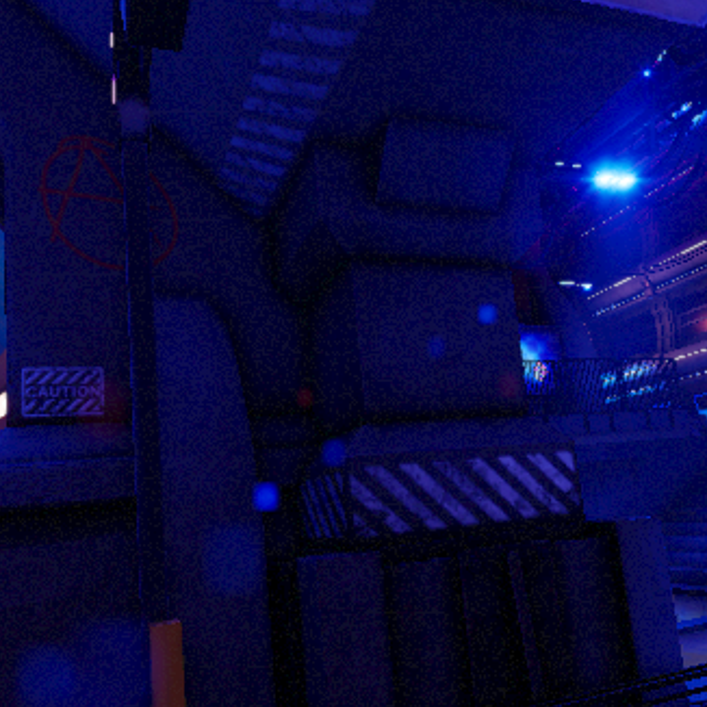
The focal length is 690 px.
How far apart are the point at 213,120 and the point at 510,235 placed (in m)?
3.90

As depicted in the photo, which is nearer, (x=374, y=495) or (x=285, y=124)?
(x=374, y=495)

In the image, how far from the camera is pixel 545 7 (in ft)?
19.7

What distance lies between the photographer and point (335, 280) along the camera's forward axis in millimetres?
8561

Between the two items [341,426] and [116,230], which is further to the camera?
[116,230]

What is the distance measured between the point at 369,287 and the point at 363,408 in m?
1.41

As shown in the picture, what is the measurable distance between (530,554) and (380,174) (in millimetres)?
4408

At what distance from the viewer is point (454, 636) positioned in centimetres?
656

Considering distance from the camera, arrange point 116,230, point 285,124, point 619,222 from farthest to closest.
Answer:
1. point 619,222
2. point 116,230
3. point 285,124

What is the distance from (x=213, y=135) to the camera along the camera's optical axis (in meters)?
9.04

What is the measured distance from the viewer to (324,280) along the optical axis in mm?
8806

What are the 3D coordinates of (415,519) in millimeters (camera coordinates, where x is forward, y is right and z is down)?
(7233, 670, 1773)

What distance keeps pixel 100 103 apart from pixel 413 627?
7815 millimetres

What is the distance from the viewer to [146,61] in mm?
5517

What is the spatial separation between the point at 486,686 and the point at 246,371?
197 inches

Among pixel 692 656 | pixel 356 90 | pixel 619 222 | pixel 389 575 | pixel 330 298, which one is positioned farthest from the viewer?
pixel 619 222

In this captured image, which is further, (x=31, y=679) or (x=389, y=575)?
(x=31, y=679)

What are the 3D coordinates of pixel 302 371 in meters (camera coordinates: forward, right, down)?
(9.70, -0.68, 0.28)

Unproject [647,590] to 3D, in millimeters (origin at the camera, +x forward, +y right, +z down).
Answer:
(7220, 3201, 2588)

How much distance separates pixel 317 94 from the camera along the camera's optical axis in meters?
7.15

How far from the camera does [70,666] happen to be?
757 centimetres

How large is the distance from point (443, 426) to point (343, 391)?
50.6 inches

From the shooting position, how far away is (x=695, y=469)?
22.3 metres
